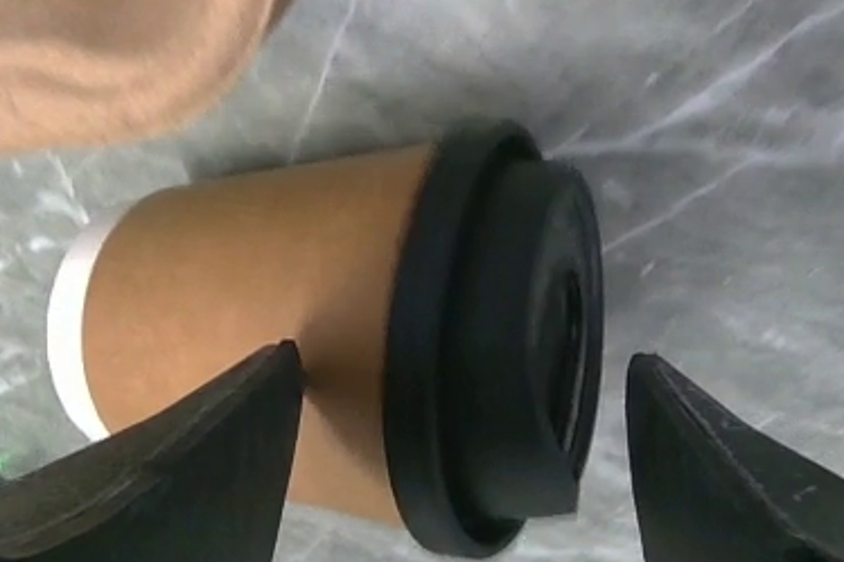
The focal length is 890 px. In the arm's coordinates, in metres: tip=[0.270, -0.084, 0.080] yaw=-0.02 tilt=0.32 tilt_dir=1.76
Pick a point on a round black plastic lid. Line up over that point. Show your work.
Round black plastic lid: pixel (495, 321)
Going straight down, the gripper lands at: (460, 370)
Error right in the image ≈ 0.006 m
Error up in the image ≈ 0.012 m
Image right, in the arm's axes = (cos(yaw), sin(yaw)) = (cos(-0.02), sin(-0.02)) = (1.000, -0.020)
Image up, in the arm's axes = (-sin(yaw), cos(yaw)) = (0.020, 1.000)
Move = error right × image right + error up × image up = 0.006 × (1.000, -0.020) + 0.012 × (0.020, 1.000) = (0.006, 0.012) m
Goal = tip + move = (0.270, -0.084) + (0.006, 0.012) = (0.276, -0.072) m
Length of the move = √(0.006² + 0.012²) = 0.013 m
Already lined up (within 0.02 m)? 0.013 < 0.02, so yes
